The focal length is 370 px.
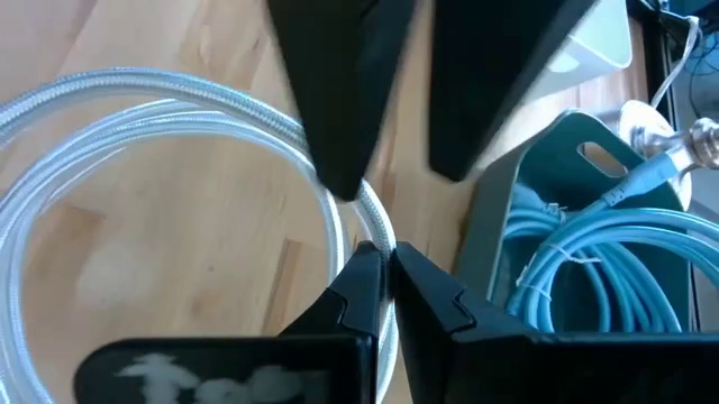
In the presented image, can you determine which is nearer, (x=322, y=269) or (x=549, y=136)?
(x=322, y=269)

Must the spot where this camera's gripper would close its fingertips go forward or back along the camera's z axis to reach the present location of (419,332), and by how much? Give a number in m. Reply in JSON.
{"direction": "back", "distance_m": 0.030}

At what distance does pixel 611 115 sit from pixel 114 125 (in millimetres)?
414

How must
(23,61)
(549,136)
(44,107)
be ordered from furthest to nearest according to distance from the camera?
(549,136), (23,61), (44,107)

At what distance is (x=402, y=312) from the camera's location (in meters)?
0.093

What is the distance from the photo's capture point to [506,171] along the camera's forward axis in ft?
0.809

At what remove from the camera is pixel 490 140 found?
8.7 centimetres

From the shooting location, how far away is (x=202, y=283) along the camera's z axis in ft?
0.609

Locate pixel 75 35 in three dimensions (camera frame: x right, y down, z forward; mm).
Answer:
(-143, -84, 183)

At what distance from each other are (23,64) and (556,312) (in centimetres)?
36.5

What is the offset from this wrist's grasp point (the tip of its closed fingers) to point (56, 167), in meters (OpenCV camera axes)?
(-0.111, -0.029, 0.012)

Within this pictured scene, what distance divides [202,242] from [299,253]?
53 mm

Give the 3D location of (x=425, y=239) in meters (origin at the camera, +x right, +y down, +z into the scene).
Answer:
(0.047, 0.027, 0.254)

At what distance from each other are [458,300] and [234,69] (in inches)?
7.87

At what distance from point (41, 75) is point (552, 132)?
0.296m

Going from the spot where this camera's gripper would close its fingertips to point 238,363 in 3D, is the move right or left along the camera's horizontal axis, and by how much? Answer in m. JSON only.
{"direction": "left", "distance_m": 0.022}

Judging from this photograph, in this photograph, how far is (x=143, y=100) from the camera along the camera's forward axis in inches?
7.49

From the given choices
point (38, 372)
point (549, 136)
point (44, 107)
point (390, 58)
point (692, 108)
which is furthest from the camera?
point (692, 108)

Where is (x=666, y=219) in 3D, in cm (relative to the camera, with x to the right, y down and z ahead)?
(20.0, 1.3, 23.3)

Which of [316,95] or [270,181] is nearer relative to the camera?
[316,95]

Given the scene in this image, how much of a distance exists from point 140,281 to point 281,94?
0.430 feet

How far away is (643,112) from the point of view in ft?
1.197

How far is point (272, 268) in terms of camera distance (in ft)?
0.666

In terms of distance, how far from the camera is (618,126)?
343 millimetres

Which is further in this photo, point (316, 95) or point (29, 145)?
point (29, 145)

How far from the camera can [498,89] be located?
0.264 feet

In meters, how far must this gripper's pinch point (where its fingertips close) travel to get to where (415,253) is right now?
0.011
